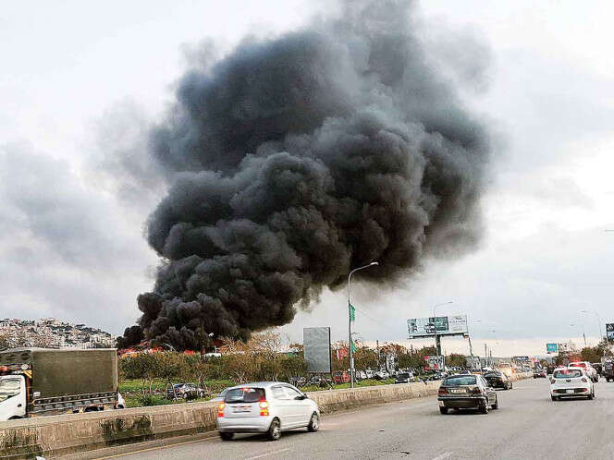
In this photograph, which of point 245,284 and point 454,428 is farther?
point 245,284

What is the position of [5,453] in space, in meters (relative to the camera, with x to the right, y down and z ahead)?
(-5.28, 3.91, 10.48)

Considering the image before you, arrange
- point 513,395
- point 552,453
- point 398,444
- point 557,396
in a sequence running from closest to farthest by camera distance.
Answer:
point 552,453, point 398,444, point 557,396, point 513,395

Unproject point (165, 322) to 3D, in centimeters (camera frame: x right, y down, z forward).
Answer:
(-1078, 706, 4550)

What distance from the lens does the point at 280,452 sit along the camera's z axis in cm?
1120

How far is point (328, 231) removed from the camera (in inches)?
2008

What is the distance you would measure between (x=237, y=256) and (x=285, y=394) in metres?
33.6

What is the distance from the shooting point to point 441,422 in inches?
656

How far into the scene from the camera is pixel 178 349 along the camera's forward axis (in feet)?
148

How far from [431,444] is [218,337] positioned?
38.3 metres

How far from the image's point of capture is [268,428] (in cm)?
1341

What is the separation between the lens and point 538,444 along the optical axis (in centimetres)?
1120

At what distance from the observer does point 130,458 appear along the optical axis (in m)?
11.2

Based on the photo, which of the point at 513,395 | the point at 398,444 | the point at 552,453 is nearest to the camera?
the point at 552,453

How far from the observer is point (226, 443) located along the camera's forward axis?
13.3 meters

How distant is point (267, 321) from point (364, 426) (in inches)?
1357

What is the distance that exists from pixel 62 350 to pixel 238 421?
10.6m

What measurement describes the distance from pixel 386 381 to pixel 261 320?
16.7 metres

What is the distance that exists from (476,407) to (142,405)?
1786 cm

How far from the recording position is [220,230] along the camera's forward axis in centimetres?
5059

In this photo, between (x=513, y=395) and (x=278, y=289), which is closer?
(x=513, y=395)

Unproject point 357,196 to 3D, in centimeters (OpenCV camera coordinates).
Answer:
(452, -303, 5372)

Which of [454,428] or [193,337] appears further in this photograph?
[193,337]
